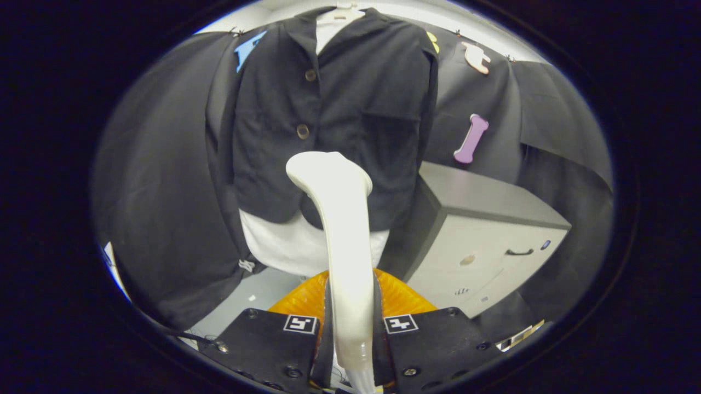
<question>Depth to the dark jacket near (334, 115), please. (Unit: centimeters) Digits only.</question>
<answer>25.3</answer>
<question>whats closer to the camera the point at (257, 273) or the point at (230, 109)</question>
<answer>point at (230, 109)</answer>
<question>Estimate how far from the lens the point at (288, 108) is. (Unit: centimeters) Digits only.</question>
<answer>24.4</answer>
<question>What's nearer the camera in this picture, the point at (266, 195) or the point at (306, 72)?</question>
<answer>point at (306, 72)</answer>
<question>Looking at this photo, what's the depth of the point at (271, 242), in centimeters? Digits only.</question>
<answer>33.1</answer>
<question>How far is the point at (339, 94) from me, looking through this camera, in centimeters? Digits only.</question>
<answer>23.8</answer>
